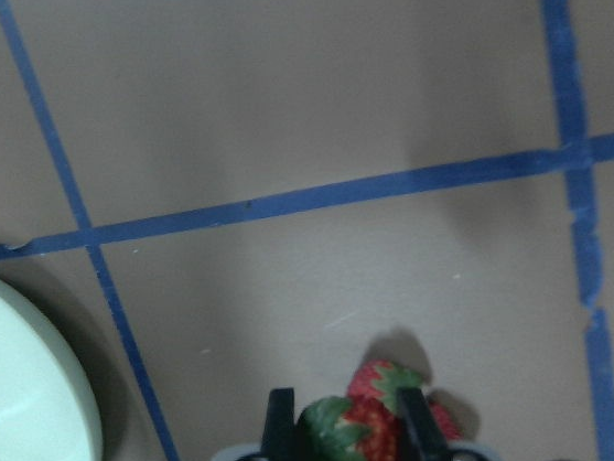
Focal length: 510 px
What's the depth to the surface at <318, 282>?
The camera is 0.241 m from the surface at <318, 282>.
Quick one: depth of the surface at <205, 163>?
The camera is 0.240 m from the surface at <205, 163>.
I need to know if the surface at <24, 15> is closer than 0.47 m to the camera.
yes
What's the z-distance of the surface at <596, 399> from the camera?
Maybe 0.217 m.
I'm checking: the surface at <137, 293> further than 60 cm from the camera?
no
